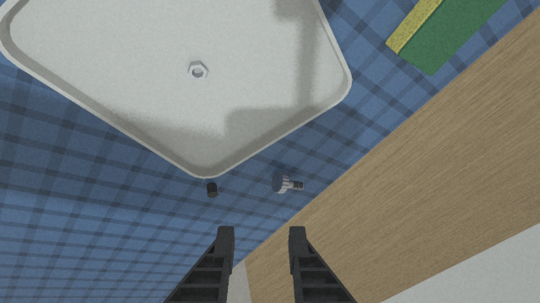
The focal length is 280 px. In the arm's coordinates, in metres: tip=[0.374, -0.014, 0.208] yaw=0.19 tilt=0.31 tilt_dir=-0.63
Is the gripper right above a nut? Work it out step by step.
Nut: pixel (197, 65)
Spot straight below the gripper: (215, 29)
Gap right in the picture ≈ -0.024 m
Gap up in the picture ≈ -0.034 m
Picture right, in the arm's axes = (cos(yaw), sin(yaw)) = (cos(0.19), sin(0.19)) = (0.982, 0.189)
Picture up, in the arm's axes = (-sin(yaw), cos(yaw)) = (-0.189, 0.982)
Move = gap right × picture right + gap up × picture up = -0.024 × (0.982, 0.189) + (-0.034) × (-0.189, 0.982) = (-0.017, -0.038) m
Goal = tip + move = (0.374, -0.014) + (-0.017, -0.038) = (0.357, -0.052) m
Distance to move = √((-0.017)² + (-0.038)²) = 0.042 m
Lined up (within 0.02 m)? 0.042 ≥ 0.02, so no
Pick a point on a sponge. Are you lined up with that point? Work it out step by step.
Sponge: pixel (439, 30)
Spot straight below the gripper: (215, 29)
Gap right in the picture ≈ 0.255 m
Gap up in the picture ≈ -0.005 m
Picture right, in the arm's axes = (cos(yaw), sin(yaw)) = (cos(0.19), sin(0.19)) = (0.982, 0.189)
Picture up, in the arm's axes = (-sin(yaw), cos(yaw)) = (-0.189, 0.982)
Move = gap right × picture right + gap up × picture up = 0.255 × (0.982, 0.189) + (-0.005) × (-0.189, 0.982) = (0.251, 0.043) m
Goal = tip + move = (0.374, -0.014) + (0.251, 0.043) = (0.625, 0.029) m
Distance to move = √(0.251² + 0.043²) = 0.255 m
Lined up (within 0.02 m)? 0.255 ≥ 0.02, so no
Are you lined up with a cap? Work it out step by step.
Cap: pixel (212, 189)
Spot straight below the gripper: (215, 29)
Gap right in the picture ≈ -0.036 m
Gap up in the picture ≈ -0.260 m
Picture right, in the arm's axes = (cos(yaw), sin(yaw)) = (cos(0.19), sin(0.19)) = (0.982, 0.189)
Picture up, in the arm's axes = (-sin(yaw), cos(yaw)) = (-0.189, 0.982)
Move = gap right × picture right + gap up × picture up = -0.036 × (0.982, 0.189) + (-0.260) × (-0.189, 0.982) = (0.014, -0.262) m
Goal = tip + move = (0.374, -0.014) + (0.014, -0.262) = (0.388, -0.276) m
Distance to move = √(0.014² + (-0.262)²) = 0.262 m
Lined up (within 0.02 m)? 0.262 ≥ 0.02, so no
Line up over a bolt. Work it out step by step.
Bolt: pixel (283, 183)
Spot straight below the gripper: (215, 29)
Gap right in the picture ≈ 0.085 m
Gap up in the picture ≈ -0.254 m
Picture right, in the arm's axes = (cos(yaw), sin(yaw)) = (cos(0.19), sin(0.19)) = (0.982, 0.189)
Picture up, in the arm's axes = (-sin(yaw), cos(yaw)) = (-0.189, 0.982)
Move = gap right × picture right + gap up × picture up = 0.085 × (0.982, 0.189) + (-0.254) × (-0.189, 0.982) = (0.131, -0.233) m
Goal = tip + move = (0.374, -0.014) + (0.131, -0.233) = (0.505, -0.247) m
Distance to move = √(0.131² + (-0.233)²) = 0.267 m
Lined up already (within 0.02 m)? 0.267 ≥ 0.02, so no
